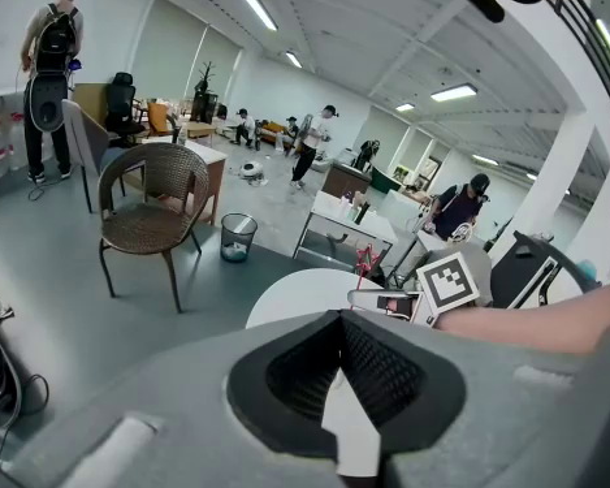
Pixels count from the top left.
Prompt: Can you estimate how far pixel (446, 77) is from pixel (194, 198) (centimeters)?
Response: About 385 cm

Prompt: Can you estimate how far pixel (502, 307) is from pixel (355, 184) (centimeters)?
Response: About 299 cm

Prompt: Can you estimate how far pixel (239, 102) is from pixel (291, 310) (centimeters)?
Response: About 652 cm

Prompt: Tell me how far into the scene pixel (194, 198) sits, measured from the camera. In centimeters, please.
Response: About 149 cm

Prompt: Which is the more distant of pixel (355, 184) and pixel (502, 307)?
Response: Pixel (355, 184)

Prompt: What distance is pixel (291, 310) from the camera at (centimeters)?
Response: About 45 cm

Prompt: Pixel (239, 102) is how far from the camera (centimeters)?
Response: About 492 cm

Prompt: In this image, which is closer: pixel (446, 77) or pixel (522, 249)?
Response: Pixel (522, 249)

